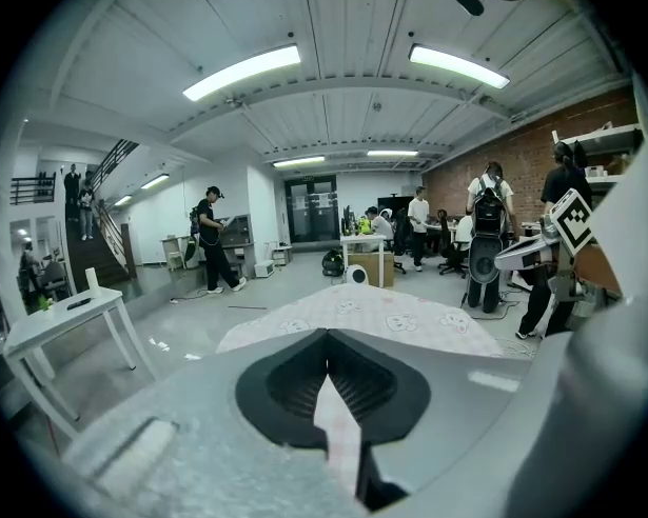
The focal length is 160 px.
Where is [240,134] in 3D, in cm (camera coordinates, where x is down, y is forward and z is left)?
(-232.8, 228.6, 156.3)

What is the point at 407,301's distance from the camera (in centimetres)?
49.4

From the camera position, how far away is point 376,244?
9.330 ft

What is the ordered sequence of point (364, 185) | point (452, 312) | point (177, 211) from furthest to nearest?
point (364, 185), point (177, 211), point (452, 312)

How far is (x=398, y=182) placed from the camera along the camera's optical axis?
462.8 centimetres

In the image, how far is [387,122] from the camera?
7.580 feet

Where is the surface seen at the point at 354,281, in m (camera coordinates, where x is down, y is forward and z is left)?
(0.293, 2.024, -0.393)

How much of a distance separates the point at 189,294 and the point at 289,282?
1.88 m

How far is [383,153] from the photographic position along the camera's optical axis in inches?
118.19

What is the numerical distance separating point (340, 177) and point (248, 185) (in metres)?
3.00

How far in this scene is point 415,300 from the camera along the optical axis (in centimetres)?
49.2

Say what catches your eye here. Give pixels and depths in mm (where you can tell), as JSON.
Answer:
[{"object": "tablecloth", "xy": [365, 315], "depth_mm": 459}, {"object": "cloth", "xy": [337, 418]}]

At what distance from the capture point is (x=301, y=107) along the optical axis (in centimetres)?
187.1

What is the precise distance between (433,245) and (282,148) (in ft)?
14.86

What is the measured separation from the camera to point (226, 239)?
10.250ft

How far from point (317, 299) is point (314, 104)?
9.151 ft

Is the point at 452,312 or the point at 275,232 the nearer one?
the point at 452,312

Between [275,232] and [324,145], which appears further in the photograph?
[275,232]
